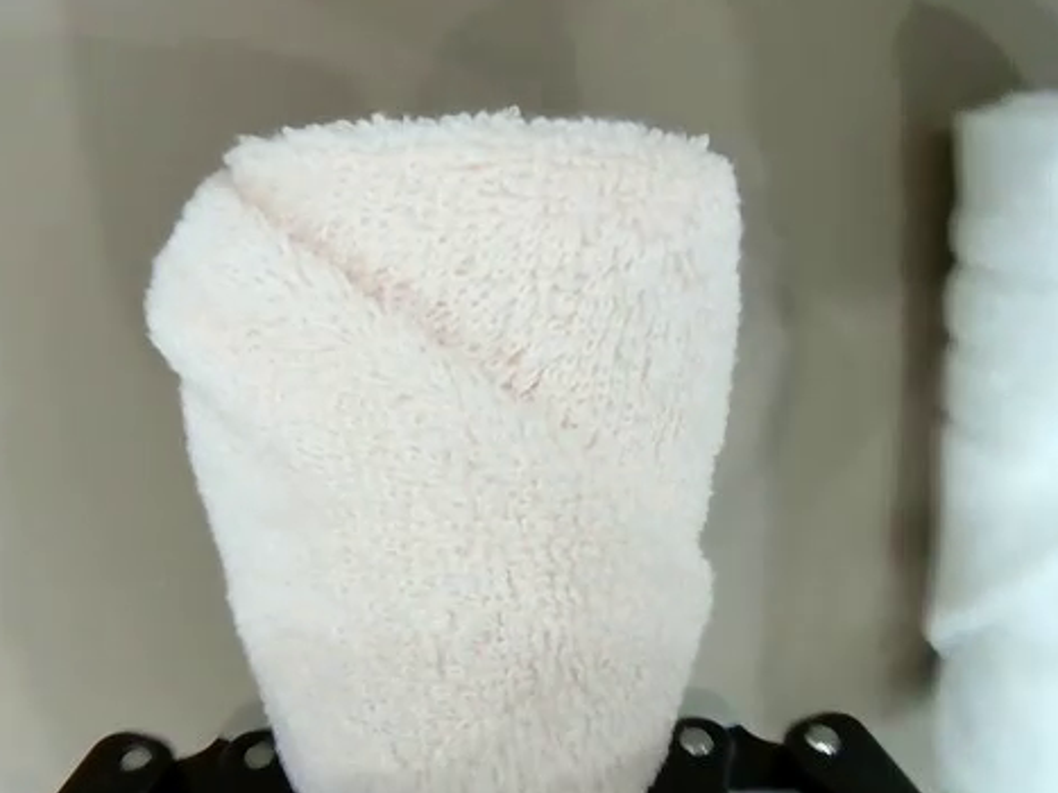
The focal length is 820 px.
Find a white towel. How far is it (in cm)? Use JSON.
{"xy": [447, 336], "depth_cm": 8.5}
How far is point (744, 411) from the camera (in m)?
0.181
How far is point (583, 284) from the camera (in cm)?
8.5
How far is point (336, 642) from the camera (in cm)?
9.2
